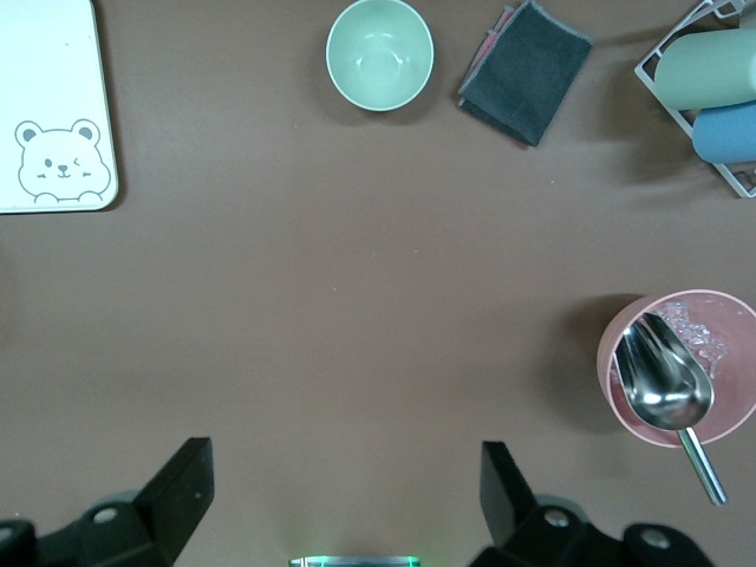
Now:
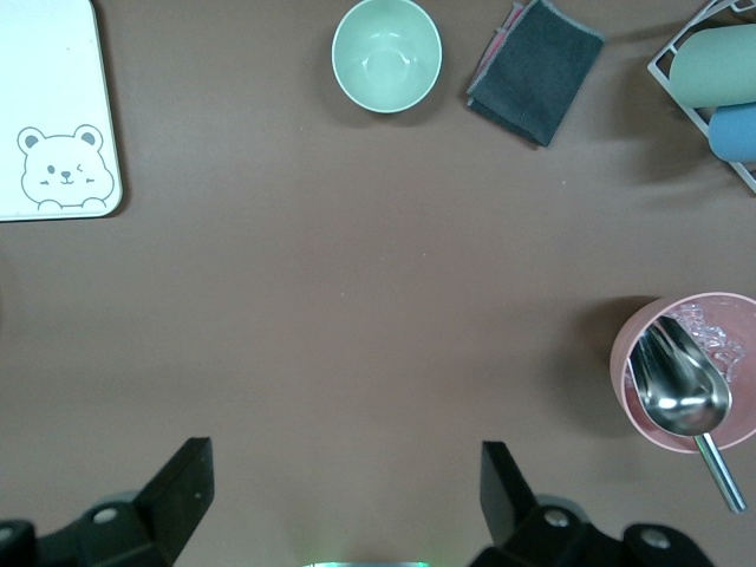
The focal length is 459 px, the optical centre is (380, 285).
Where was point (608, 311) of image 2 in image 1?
[596, 308]
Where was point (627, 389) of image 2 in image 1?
[613, 385]
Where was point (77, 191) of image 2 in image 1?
[73, 185]
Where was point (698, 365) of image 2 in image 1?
[683, 362]
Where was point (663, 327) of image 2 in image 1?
[648, 324]
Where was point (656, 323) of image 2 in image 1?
[641, 319]
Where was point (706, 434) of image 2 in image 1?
[690, 428]
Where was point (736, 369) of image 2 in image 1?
[719, 365]
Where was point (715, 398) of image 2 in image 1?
[698, 394]
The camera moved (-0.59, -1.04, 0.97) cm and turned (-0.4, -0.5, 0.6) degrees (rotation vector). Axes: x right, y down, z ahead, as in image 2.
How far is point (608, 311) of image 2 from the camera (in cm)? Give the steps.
Same point in image 1: (596, 308)
Lens distortion: small
Without the rotation = (596, 308) rotated by (0.4, 0.5, -0.6) degrees = (601, 303)
Parallax in y = 303 − 311 = -8 px, too small to triangulate
Estimated depth ≈ 60.4 cm
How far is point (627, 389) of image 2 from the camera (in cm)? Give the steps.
Same point in image 1: (613, 385)
Lens distortion: small
Without the rotation = (613, 385) rotated by (0.4, 0.5, -0.6) degrees = (619, 380)
Parallax in y = 380 − 389 = -9 px, too small to triangulate
Estimated depth ≈ 57.4 cm
